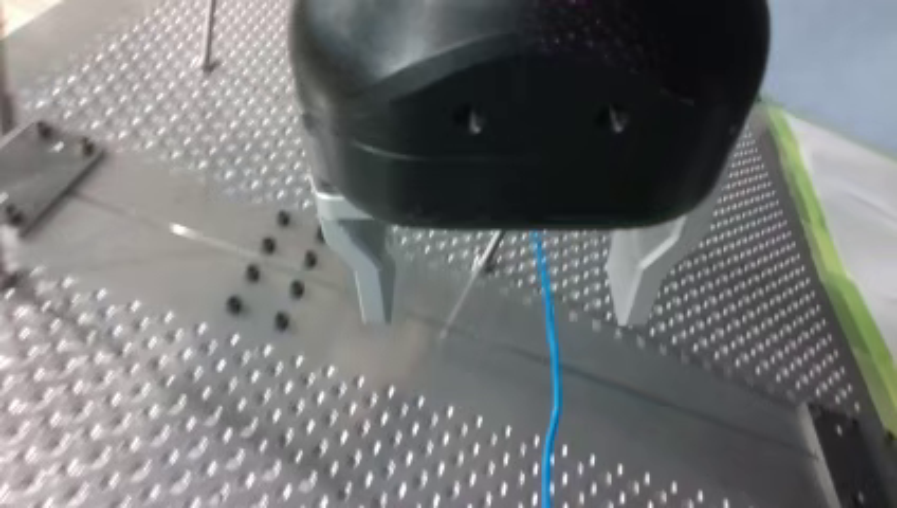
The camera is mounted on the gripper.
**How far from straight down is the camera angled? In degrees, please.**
50

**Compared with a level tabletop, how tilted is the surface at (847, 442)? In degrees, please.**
0

